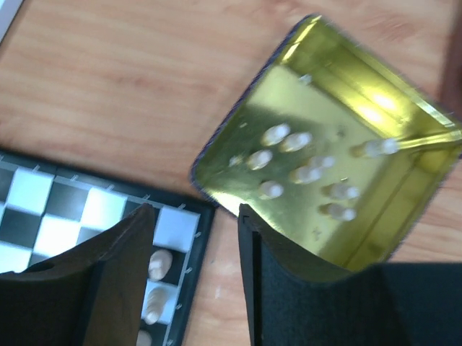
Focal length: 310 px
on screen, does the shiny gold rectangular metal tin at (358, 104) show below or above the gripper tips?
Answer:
above
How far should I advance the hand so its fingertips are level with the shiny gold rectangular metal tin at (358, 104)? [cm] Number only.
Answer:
15.9
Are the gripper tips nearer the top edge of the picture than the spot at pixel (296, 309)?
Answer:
yes
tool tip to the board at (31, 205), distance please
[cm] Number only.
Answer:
18.1
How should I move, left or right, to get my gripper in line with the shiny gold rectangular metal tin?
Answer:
right
